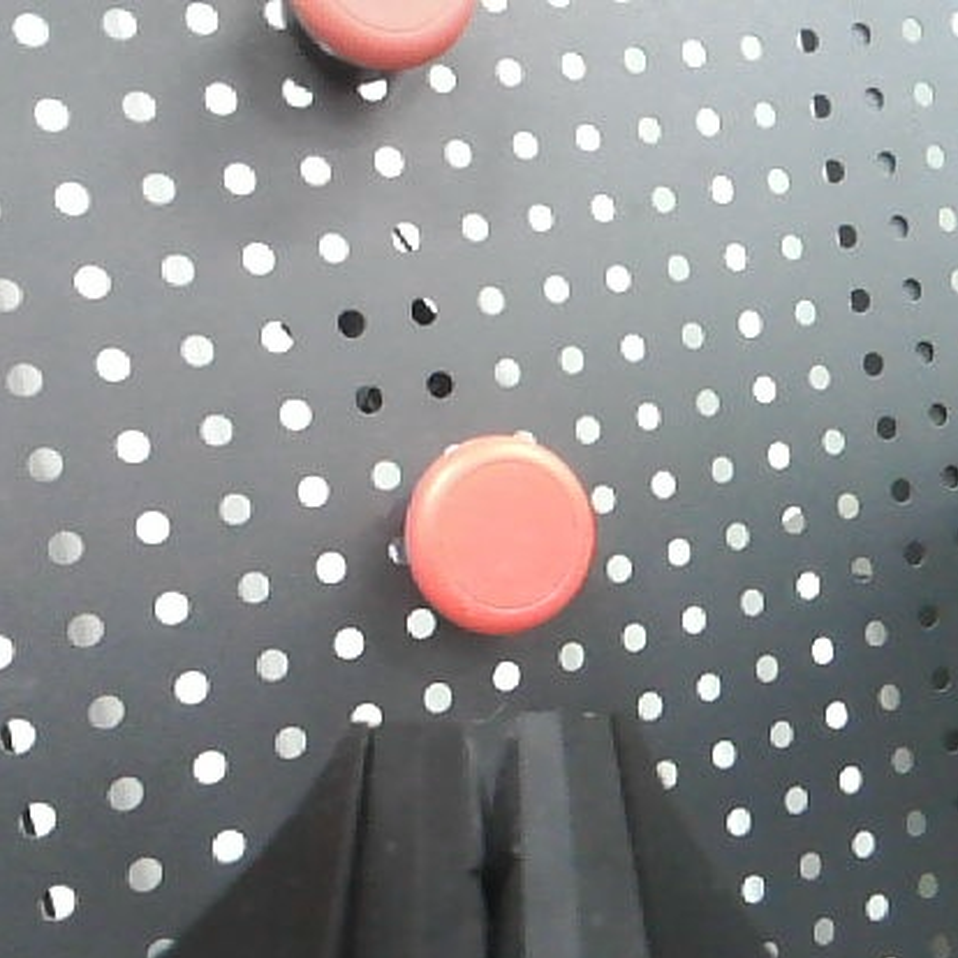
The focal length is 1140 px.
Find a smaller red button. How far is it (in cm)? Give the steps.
Location: (500, 535)
Edge pixels: (499, 436), (499, 632)
Span in pixels = 632 − 436 = 196 px
Real span ≈ 3.8 cm
Distance = focal length × real span ÷ span in pixels = 1140 × 3.8 ÷ 196 = 22.1 cm
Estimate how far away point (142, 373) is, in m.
0.216
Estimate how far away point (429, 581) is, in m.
0.217
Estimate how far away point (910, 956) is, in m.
0.276
